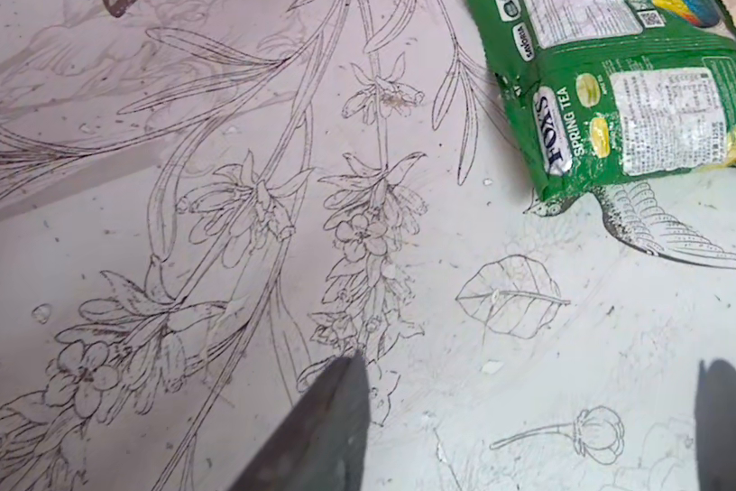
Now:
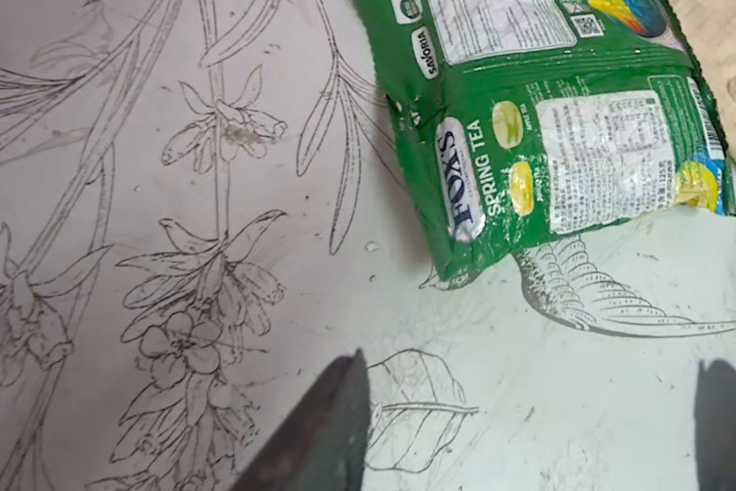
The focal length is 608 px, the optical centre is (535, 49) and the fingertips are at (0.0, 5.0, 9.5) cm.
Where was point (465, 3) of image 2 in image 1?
[553, 3]
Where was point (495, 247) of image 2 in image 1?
[581, 179]
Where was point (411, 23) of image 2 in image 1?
[512, 20]
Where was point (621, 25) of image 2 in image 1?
[680, 18]
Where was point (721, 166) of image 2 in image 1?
out of view
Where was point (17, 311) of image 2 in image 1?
[261, 204]
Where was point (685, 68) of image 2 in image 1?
[735, 52]
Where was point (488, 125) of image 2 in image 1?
[573, 90]
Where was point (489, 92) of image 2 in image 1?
[573, 67]
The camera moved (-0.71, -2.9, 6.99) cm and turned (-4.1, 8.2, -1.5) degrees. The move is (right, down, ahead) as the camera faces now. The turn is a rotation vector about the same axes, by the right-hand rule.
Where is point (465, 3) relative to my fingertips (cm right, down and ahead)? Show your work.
Match in image 1: (553, 3)
Lens distortion: small
With the camera's turn undone = (553, 3) rotated by (4.1, -8.2, 1.5) degrees = (467, -42)
Shift in y = -42 - 3 = -45 px
Pixels from centre = -42 - 49 = -91 px
Depth = (focal length * move down - pixels from centre * move ahead) / shift = (608 * (-2.9) - (-91) * 6.99) / (-45) = (-1763.2 - (-636.09)) / (-45) = -1127.11 / (-45) = 25.0 cm
Right of the camera = (x - centre x) * depth / focal length = (465 - 535) * 25.0 / 608 = -2.9 cm
Down from the camera = (y - centre y) * depth / focal length = (3 - 49) * 25.0 / 608 = -1.9 cm
From the fingertips = (right, down, depth) - fingertips = (-2.9, -1.9, 25.0) - (0.0, 5.0, 9.5) = (-2.9, -6.9, 15.5) cm
Between the fingers? no
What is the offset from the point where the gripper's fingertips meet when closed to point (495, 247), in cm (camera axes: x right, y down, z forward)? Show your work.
Match in image 1: (581, 179)
Lens distortion: small
With the camera's turn undone = (581, 179) rotated by (4.1, -8.2, 1.5) degrees = (491, 134)
Shift in y = 134 - 247 = -113 px
Pixels from centre = 134 - 49 = 85 px
Depth = (focal length * move down - pixels from centre * move ahead) / shift = (608 * (-2.9) - 85 * 6.99) / (-113) = (-1763.2 - 594.15) / (-113) = -2357.35 / (-113) = 20.9 cm
Right of the camera: about -1.3 cm
Down from the camera: about 6.4 cm
From the fingertips = (right, down, depth) - fingertips = (-1.3, 6.4, 20.9) - (0.0, 5.0, 9.5) = (-1.3, 1.4, 11.4) cm
Between the fingers? no
